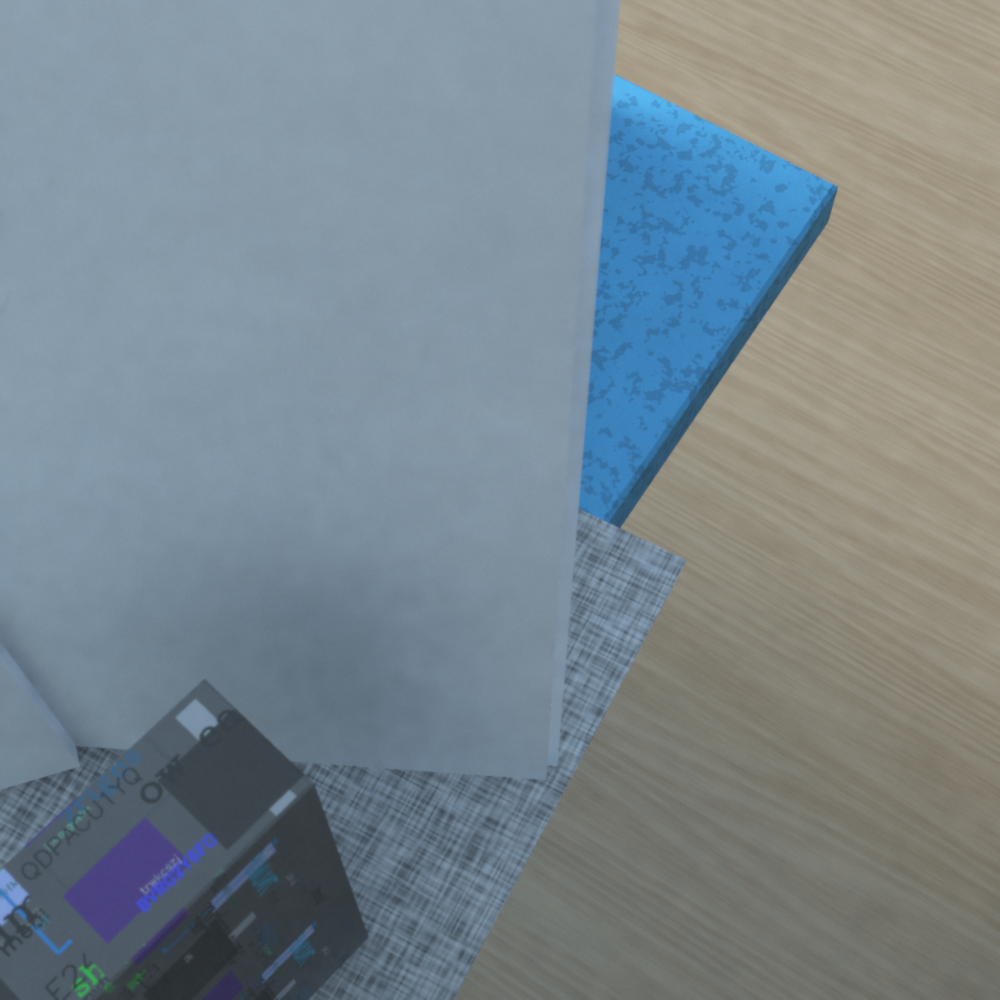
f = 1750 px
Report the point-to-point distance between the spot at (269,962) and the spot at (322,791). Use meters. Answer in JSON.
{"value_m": 0.109}
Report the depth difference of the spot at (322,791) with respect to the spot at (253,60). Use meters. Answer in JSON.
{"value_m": 0.337}
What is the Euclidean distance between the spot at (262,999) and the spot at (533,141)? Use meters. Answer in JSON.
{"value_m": 0.329}
